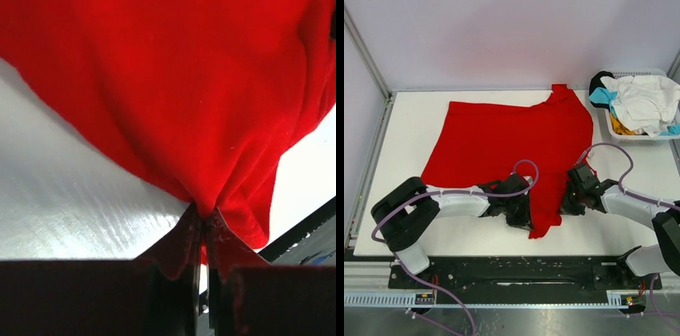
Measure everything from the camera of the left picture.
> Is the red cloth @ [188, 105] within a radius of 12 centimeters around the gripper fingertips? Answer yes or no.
yes
